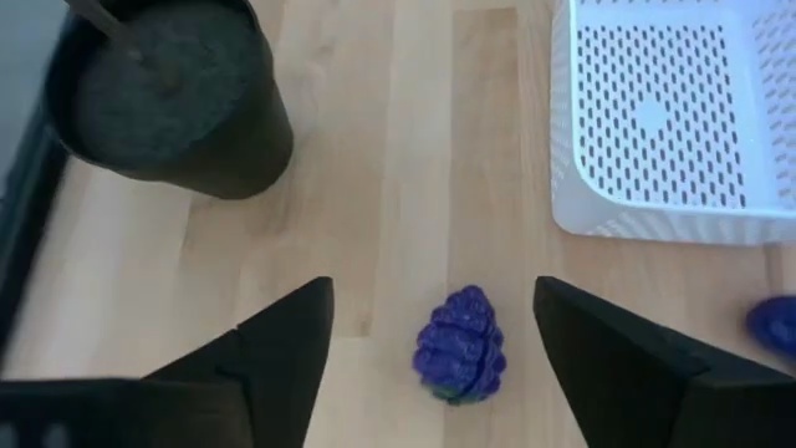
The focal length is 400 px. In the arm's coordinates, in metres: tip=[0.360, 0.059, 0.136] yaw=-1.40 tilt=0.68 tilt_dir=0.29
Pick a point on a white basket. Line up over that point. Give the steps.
White basket: pixel (673, 100)
Where the gripper would land: (441, 330)
Gap right in the picture ≈ 0.158 m
Gap up in the picture ≈ 0.148 m
Picture right, in the arm's axes = (cos(yaw), sin(yaw)) = (cos(-1.40), sin(-1.40)) = (0.170, -0.985)
Picture up, in the arm's axes = (-sin(yaw), cos(yaw)) = (0.985, 0.170)
Move = gap right · picture right + gap up · picture up = 0.158 · (0.170, -0.985) + 0.148 · (0.985, 0.170) = (0.173, -0.130) m
Goal = tip + move = (0.360, 0.059) + (0.173, -0.130) = (0.533, -0.071) m
Length of the move = √(0.173² + (-0.130)²) = 0.216 m
Lined up before the move (within 0.02 m)? 0.216 ≥ 0.02, so no
